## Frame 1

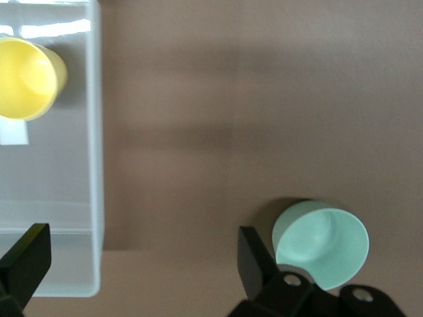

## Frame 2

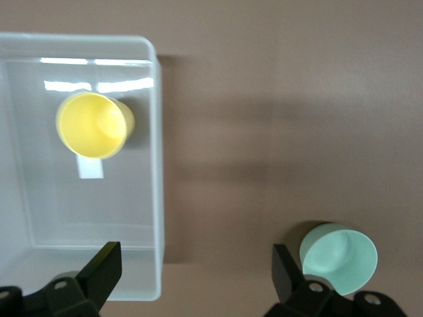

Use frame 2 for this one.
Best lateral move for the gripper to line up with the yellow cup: left.
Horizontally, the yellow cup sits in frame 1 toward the left.
